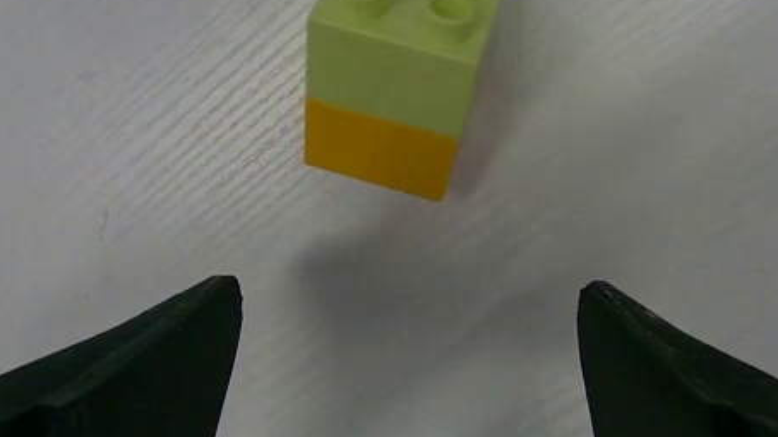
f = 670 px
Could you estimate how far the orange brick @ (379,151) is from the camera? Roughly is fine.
14 centimeters
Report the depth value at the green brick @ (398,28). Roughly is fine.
12 centimeters
